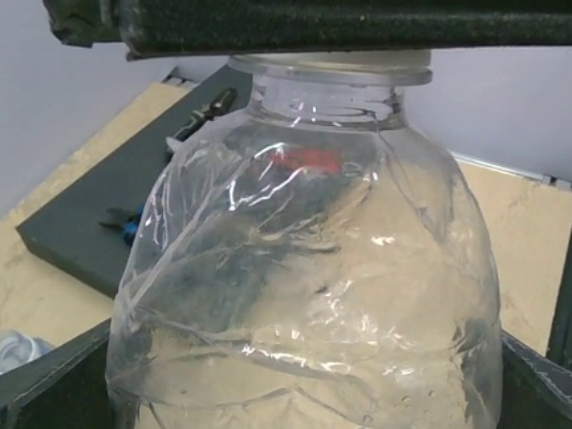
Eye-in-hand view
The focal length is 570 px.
- How much is the distance from the point at 475,340 to the point at 341,174?
A: 0.4 cm
B: 0.9 cm
C: 4.0 cm
D: 1.9 cm
- C: 4.0 cm
- Please report the distance between the lens and the point at 125,109.
A: 65.8 cm
B: 45.5 cm
C: 31.4 cm
D: 95.1 cm
- D: 95.1 cm
- Of the point at 570,361 and the point at 132,405, which has the smaller depth?
A: the point at 132,405
B: the point at 570,361
- A: the point at 132,405
- Kindly provide the distance between the point at 125,109 and the point at 132,405.
A: 89.6 cm
B: 23.0 cm
C: 45.4 cm
- A: 89.6 cm
